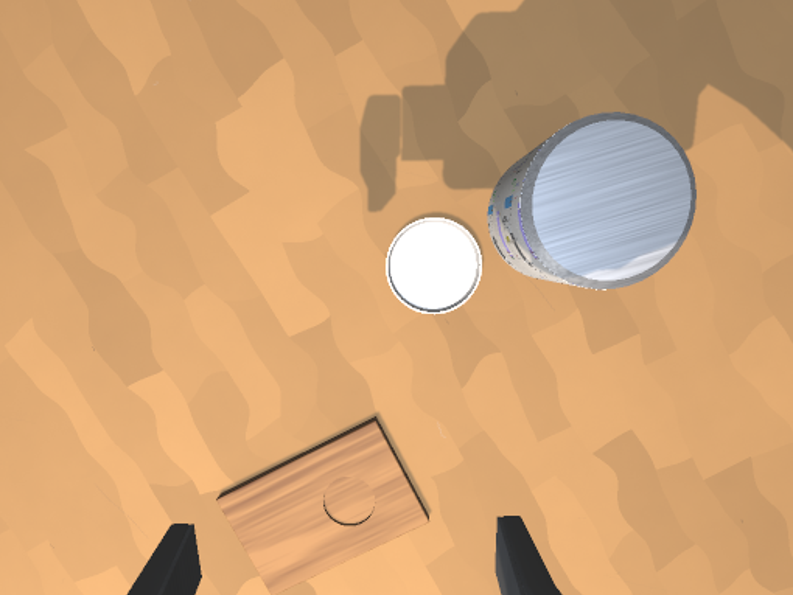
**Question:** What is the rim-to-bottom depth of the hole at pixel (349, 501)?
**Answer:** 0.003 m

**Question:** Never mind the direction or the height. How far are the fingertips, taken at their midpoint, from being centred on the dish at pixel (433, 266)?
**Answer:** 0.068 m

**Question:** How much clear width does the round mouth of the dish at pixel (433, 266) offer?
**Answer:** 0.054 m

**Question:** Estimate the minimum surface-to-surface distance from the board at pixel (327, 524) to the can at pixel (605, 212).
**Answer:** 0.122 m

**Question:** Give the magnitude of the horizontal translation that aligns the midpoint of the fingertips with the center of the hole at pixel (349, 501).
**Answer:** 0.087 m

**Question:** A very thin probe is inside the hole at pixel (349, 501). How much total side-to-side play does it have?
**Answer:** 0.032 m

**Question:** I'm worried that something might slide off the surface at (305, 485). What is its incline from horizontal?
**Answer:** 0°

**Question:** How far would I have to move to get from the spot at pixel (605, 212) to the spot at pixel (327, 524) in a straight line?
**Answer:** 0.247 m

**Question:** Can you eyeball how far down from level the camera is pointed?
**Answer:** 86°

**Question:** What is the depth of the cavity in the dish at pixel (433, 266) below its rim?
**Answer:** 0.007 m

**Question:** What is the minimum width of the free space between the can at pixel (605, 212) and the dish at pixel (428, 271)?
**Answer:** 0.009 m

